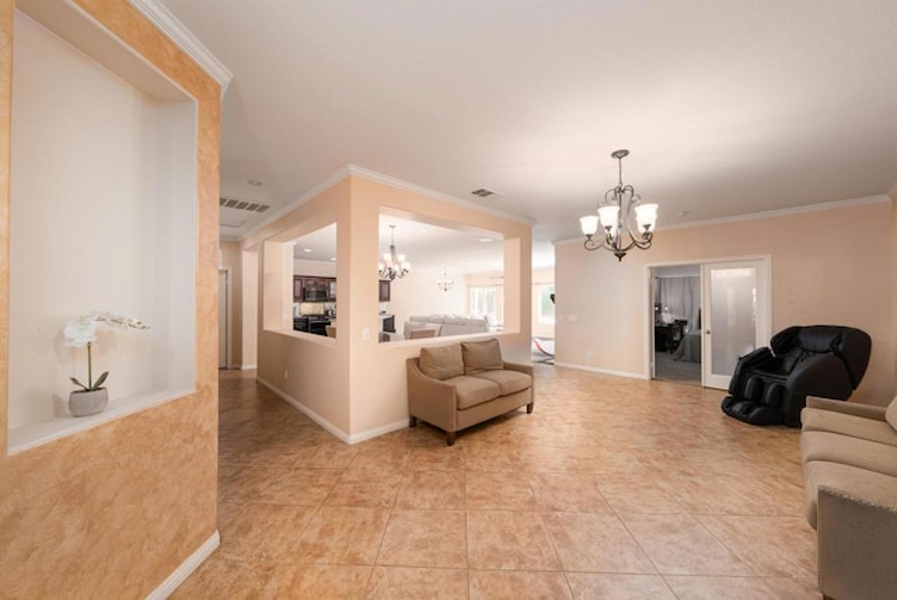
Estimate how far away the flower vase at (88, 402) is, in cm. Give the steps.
Opposite edges: (68, 402), (108, 402)
Actual span: about 15.4 cm
Span in the image = 108 - 68 = 40 px
Focal length: about 340 px
Depth = focal length * actual span / span in the image = 340 * 15.4 / 40 = 130.9 cm
